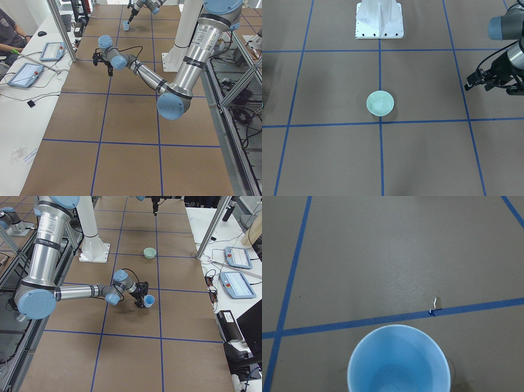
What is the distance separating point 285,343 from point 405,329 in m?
0.17

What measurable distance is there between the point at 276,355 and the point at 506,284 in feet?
1.06

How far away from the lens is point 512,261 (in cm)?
28.5

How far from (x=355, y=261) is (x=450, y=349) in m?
0.20

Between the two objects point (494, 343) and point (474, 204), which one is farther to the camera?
point (474, 204)

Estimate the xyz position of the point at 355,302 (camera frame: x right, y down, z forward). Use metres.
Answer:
(-0.054, 0.013, 0.270)

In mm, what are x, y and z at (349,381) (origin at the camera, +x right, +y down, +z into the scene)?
(-37, 76, 162)

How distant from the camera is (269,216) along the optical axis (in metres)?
0.39

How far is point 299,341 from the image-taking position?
24.7 centimetres

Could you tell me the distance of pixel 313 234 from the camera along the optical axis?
0.35 meters

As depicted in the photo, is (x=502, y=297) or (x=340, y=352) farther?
(x=502, y=297)

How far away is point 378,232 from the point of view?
34.0cm

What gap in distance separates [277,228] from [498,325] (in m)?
0.42

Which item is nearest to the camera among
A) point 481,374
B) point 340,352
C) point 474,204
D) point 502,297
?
point 481,374

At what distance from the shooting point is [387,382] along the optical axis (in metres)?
0.21

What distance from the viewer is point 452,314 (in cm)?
25.0

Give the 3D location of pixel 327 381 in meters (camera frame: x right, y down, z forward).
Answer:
(-0.077, 0.103, 0.219)

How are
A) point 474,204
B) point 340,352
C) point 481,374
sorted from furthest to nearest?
point 474,204, point 340,352, point 481,374

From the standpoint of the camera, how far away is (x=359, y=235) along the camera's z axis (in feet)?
1.11

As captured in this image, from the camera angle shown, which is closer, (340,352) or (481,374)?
(481,374)

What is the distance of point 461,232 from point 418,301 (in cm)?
15.4

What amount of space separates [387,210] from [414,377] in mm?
307

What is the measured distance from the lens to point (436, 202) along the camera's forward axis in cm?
37.0
